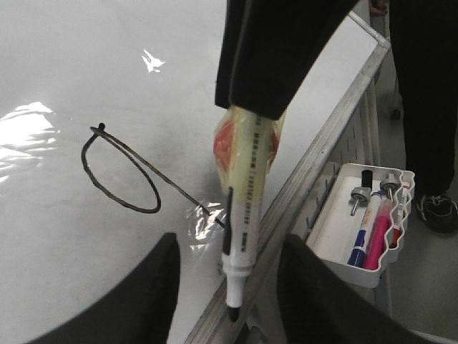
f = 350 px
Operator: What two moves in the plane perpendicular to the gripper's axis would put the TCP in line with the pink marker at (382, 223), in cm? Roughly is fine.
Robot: 20cm right, 17cm down
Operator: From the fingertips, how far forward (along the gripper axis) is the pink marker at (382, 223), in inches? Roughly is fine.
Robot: 12in
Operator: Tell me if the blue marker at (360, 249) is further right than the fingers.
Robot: yes
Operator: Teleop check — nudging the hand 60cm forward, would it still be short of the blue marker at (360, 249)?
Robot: no
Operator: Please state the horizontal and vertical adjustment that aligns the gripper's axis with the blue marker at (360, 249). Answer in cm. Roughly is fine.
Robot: 16cm right, 18cm down
